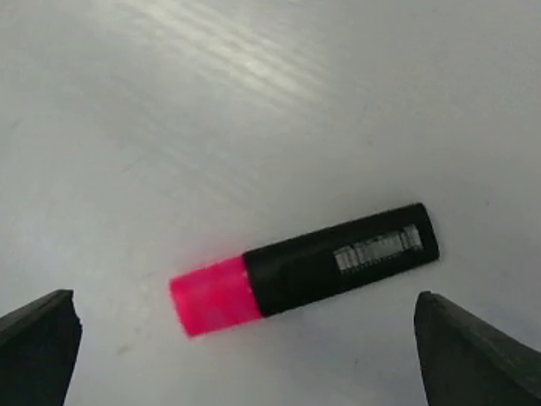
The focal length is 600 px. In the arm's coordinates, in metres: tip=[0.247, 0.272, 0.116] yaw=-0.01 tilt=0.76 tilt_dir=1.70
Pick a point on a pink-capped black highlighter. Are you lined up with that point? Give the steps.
Pink-capped black highlighter: pixel (262, 282)
Going straight down, the gripper lands at: (281, 252)
Offset right in the picture ≈ -0.007 m
Offset up in the picture ≈ -0.011 m
Picture right, in the arm's axes = (cos(yaw), sin(yaw)) = (cos(-0.01), sin(-0.01)) = (1.000, -0.010)
Picture up, in the arm's axes = (-sin(yaw), cos(yaw)) = (0.010, 1.000)
Move = offset right * picture right + offset up * picture up = -0.007 * (1.000, -0.010) + (-0.011) * (0.010, 1.000) = (-0.007, -0.011) m
Target = tip + move = (0.247, 0.272) + (-0.007, -0.011) = (0.240, 0.261) m
Distance to move = sqrt((-0.007)^2 + (-0.011)^2) = 0.013 m
Lined up (within 0.02 m)? 0.013 < 0.02, so yes
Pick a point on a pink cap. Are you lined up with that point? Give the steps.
Pink cap: pixel (212, 297)
Going straight down, the gripper lands at: (281, 252)
Offset right in the picture ≈ -0.027 m
Offset up in the picture ≈ -0.018 m
Picture right, in the arm's axes = (cos(yaw), sin(yaw)) = (cos(-0.01), sin(-0.01)) = (1.000, -0.010)
Picture up, in the arm's axes = (-sin(yaw), cos(yaw)) = (0.010, 1.000)
Move = offset right * picture right + offset up * picture up = -0.027 * (1.000, -0.010) + (-0.018) * (0.010, 1.000) = (-0.027, -0.018) m
Target = tip + move = (0.247, 0.272) + (-0.027, -0.018) = (0.220, 0.254) m
Distance to move = sqrt((-0.027)^2 + (-0.018)^2) = 0.032 m
Lined up (within 0.02 m)? 0.032 >= 0.02, so no
